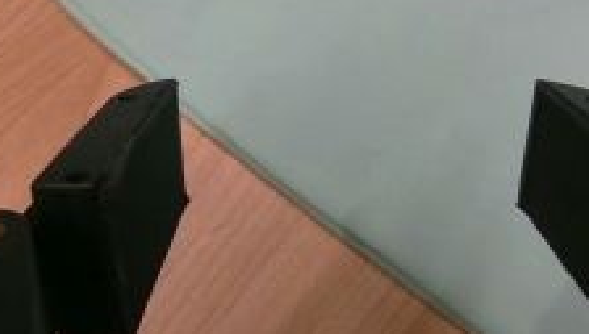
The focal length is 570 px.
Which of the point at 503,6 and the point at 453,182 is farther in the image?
the point at 503,6

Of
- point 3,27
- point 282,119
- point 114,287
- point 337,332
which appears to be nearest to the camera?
point 114,287

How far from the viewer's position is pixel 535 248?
13.8cm

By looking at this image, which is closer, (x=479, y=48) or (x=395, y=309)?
(x=395, y=309)

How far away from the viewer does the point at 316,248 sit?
143 mm

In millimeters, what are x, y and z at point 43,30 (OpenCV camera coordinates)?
(-81, -44, 181)

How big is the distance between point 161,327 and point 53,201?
74mm

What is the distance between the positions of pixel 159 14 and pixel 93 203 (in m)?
0.121

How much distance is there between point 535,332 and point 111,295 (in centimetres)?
9.7

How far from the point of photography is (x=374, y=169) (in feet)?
0.493

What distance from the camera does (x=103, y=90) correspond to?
0.553 ft

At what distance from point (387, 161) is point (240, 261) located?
0.046 meters

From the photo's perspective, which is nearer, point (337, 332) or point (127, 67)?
point (337, 332)

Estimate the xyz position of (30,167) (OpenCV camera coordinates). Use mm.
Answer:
(-73, 0, 160)

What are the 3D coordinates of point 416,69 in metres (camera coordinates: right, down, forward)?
(0.035, -0.028, 0.162)

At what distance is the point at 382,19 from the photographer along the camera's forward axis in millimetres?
170

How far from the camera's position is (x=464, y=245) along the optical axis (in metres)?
0.140

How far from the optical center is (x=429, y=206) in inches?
5.70

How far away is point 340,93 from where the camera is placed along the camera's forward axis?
161 mm

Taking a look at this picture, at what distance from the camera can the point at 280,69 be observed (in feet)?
0.544

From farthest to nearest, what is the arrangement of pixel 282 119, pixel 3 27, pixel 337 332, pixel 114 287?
1. pixel 3 27
2. pixel 282 119
3. pixel 337 332
4. pixel 114 287

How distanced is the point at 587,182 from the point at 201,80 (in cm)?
11.2
